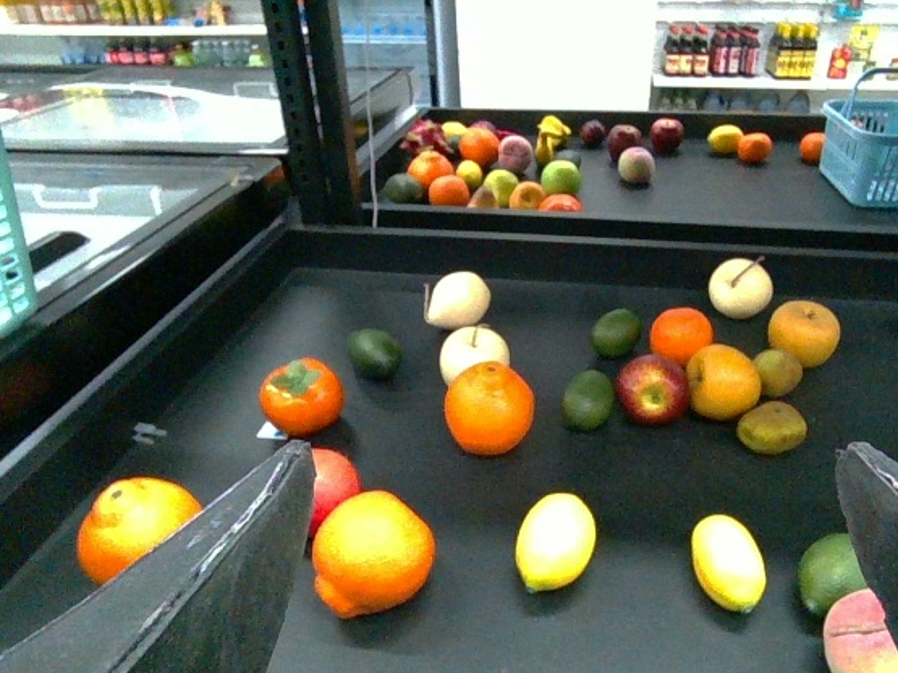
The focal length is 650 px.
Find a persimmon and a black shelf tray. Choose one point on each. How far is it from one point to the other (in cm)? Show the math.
Persimmon: at (301, 395), depth ≈ 71.0 cm
Black shelf tray: at (648, 638), depth ≈ 52.6 cm
Gap across the image ≈ 38.9 cm
Depth gap = 71.0 - 52.6 = 18.4 cm
Straight-line distance = sqrt(gap across the image^2 + depth gap^2) = sqrt(38.9^2 + 18.4^2) = 43.0 cm
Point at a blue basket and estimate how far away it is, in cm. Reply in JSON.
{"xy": [890, 144], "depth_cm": 146.0}
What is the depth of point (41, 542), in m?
0.602
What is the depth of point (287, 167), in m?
1.106
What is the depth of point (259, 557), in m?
0.082
